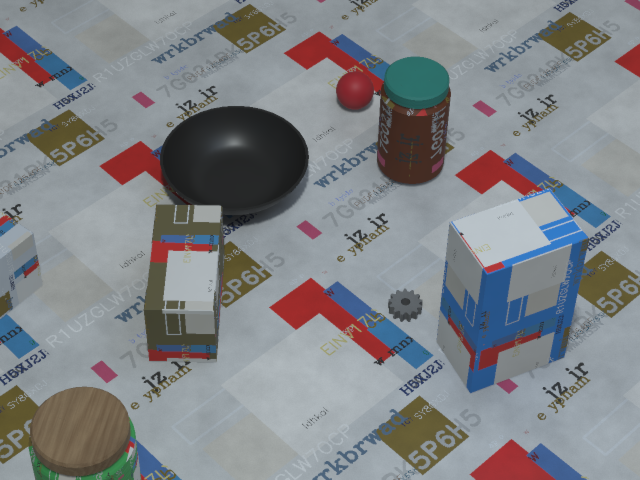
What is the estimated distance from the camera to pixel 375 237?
5.007 feet

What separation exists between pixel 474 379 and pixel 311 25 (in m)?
0.525

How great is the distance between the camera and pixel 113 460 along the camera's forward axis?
1.175 meters

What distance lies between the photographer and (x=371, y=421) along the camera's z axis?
137.9 centimetres

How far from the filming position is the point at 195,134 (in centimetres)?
158.6

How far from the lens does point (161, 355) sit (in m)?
1.413

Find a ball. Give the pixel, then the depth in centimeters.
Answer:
[355,90], 161.9 centimeters

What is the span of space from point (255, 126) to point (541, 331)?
39.1cm

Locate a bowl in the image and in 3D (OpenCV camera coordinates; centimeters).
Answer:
[234,159], at (-8.7, -8.2, 159.0)

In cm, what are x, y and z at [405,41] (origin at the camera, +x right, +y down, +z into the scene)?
(9.4, -21.8, 172.2)

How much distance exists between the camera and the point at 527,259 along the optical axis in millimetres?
1292

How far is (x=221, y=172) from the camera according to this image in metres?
1.577

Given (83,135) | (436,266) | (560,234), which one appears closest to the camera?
(560,234)

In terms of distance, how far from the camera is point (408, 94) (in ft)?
4.887

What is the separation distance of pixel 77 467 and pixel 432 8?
79.8cm

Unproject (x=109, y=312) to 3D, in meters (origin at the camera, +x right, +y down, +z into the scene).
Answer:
(-0.196, 0.067, 1.458)

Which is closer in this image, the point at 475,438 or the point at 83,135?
the point at 475,438

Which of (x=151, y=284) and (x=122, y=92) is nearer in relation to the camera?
(x=151, y=284)

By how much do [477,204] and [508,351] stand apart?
0.224 m
